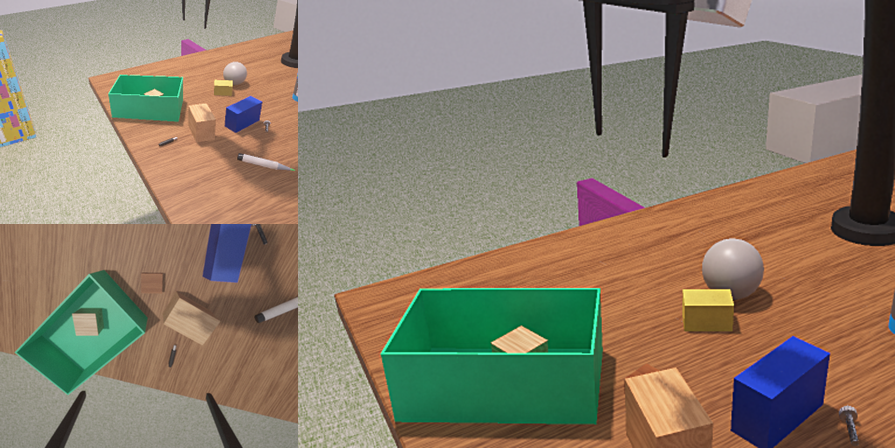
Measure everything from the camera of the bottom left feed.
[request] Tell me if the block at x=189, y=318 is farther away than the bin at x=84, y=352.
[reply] no
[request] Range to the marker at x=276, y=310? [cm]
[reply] 30.2 cm
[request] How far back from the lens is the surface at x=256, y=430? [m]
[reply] 1.348 m
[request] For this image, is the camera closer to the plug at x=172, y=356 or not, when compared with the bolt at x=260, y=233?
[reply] no
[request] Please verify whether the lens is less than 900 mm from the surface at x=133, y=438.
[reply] no
